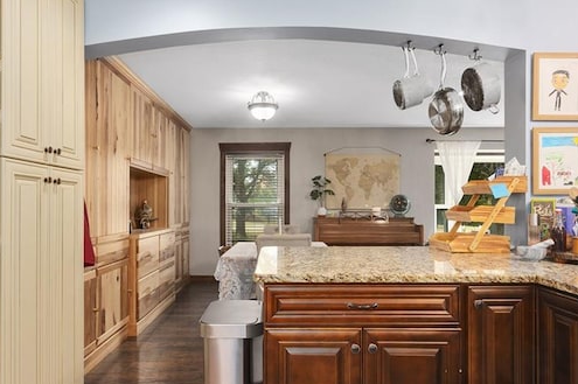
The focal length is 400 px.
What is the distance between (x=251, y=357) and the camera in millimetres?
1806

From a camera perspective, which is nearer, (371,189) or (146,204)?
(146,204)

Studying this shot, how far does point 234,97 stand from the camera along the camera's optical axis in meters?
4.70

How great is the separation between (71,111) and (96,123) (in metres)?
1.03

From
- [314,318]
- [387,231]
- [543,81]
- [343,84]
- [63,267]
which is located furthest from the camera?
[387,231]

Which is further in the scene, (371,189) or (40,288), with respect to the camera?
(371,189)

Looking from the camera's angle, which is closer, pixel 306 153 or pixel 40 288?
pixel 40 288

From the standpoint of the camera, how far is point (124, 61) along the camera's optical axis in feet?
11.5

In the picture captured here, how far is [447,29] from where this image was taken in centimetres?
233

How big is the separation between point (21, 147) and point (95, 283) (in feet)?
5.36

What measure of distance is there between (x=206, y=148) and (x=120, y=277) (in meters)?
3.32

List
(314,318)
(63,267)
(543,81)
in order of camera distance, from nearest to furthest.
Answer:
1. (314,318)
2. (63,267)
3. (543,81)

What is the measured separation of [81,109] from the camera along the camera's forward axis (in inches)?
87.4

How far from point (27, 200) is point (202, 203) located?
477 centimetres

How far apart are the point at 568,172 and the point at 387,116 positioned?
12.0ft

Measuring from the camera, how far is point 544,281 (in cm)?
153

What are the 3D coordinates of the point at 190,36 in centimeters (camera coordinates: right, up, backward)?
(-58, 91, -237)

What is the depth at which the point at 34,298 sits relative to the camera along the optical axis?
1719 mm

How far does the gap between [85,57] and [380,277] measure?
2172 mm

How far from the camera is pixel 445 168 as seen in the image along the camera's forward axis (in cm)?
668

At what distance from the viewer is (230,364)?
1.77 m

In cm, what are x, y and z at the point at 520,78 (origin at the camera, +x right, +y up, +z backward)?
(134, 66, -238)

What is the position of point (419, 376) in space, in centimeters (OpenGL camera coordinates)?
(52, -73, -156)
